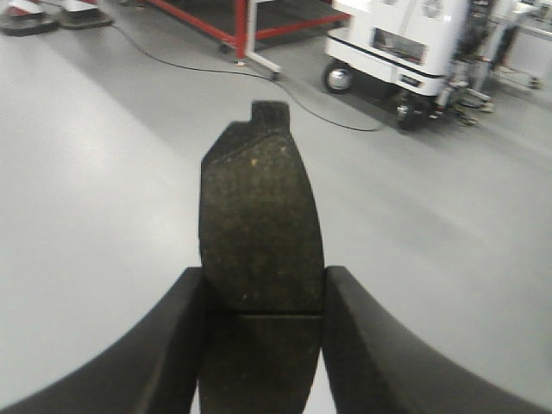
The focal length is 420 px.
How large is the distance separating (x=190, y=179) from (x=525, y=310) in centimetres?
133.5

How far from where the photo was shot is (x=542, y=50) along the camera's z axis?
9.317ft

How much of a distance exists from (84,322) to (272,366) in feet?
4.300

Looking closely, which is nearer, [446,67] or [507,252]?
[507,252]

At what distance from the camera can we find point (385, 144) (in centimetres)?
218.3

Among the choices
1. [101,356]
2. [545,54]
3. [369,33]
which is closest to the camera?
[101,356]

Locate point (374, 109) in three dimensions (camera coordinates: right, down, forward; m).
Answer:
(0.625, -0.461, 2.465)

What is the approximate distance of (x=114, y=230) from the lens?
155.2 cm

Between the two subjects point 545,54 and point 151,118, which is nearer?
point 151,118

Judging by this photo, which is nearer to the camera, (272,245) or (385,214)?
(272,245)

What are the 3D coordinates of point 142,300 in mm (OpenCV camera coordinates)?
(-388, 351, 1337)

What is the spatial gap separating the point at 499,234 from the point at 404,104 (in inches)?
33.55

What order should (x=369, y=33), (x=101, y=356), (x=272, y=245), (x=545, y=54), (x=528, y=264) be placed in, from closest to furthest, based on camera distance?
(x=101, y=356), (x=272, y=245), (x=528, y=264), (x=369, y=33), (x=545, y=54)

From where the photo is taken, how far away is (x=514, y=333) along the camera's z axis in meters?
1.375

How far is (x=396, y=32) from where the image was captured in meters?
2.088

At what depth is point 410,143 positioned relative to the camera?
7.245 feet

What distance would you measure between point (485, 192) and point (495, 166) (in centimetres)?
25.1

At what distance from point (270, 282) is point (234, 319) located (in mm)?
14

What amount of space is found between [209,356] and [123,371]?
0.047 meters

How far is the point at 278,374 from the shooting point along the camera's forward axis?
0.398 ft

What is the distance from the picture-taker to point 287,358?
4.72 inches

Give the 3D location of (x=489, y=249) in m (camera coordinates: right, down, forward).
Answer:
(0.862, 0.236, 1.659)

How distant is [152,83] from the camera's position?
8.112 ft
